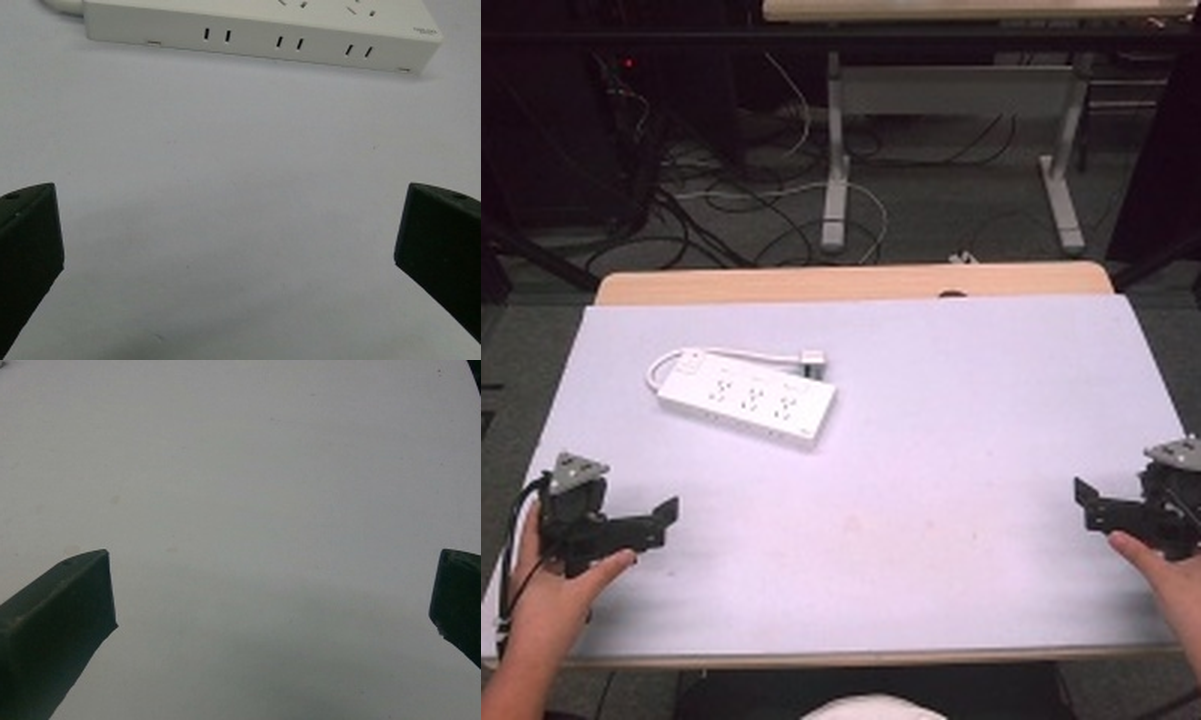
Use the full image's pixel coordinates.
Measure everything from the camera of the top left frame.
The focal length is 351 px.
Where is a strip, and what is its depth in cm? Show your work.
Position in the image: (267, 31)
Opposite edges: (87, 37), (441, 37)
Size in the image = 441 - 87 = 354 px
Real size ≈ 21.1 cm
Depth = focal length · real size / size in the image = 351 · 21.1 / 354 = 20.9 cm
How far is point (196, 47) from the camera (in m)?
0.209
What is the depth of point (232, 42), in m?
0.207
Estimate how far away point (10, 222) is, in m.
0.069
